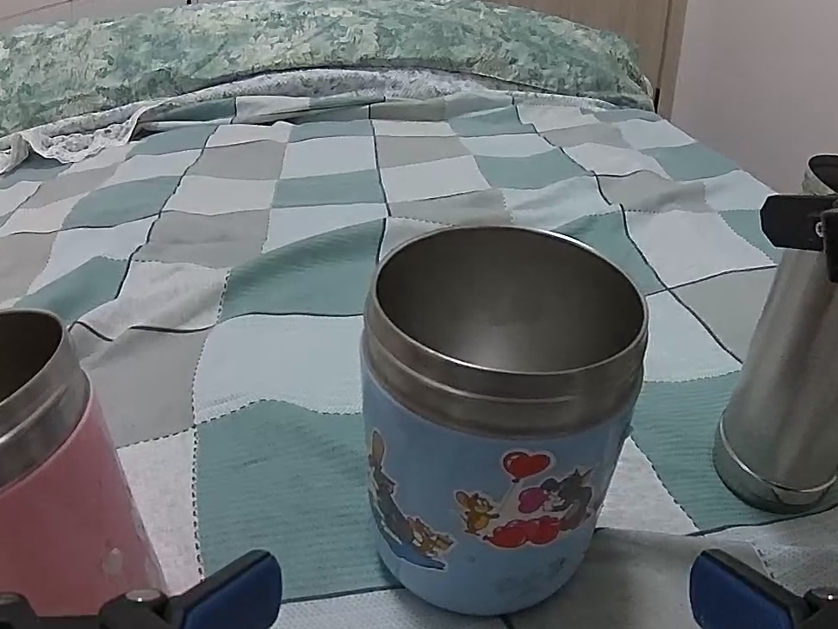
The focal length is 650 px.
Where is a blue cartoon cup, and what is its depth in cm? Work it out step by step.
Location: (501, 341)
Opposite edges: (471, 614), (517, 227)
Size in pixels = sqrt((517 - 471)^2 + (614 - 227)^2) = 390 px
Real size ≈ 13.0 cm
Distance = focal length * real size / size in pixels = 650 * 13.0 / 390 = 21.7 cm
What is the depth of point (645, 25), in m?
2.025
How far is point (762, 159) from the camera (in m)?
1.883
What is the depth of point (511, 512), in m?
0.176
